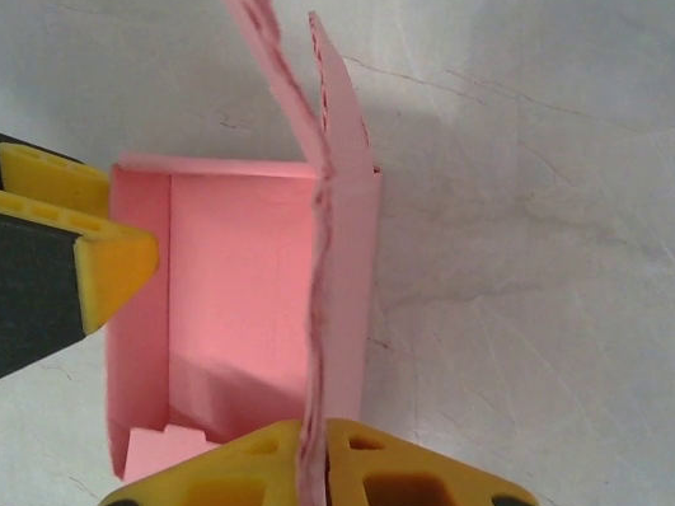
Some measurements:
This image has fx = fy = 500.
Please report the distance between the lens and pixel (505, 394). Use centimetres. I'd estimate 21 cm.
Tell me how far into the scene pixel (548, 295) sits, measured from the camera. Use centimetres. Looks like 20 cm.
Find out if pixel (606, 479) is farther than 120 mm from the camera yes
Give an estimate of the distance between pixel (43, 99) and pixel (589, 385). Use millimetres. Roughly 304 mm.
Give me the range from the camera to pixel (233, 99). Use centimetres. It's roughly 23 cm from the lens.
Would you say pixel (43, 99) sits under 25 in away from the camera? yes
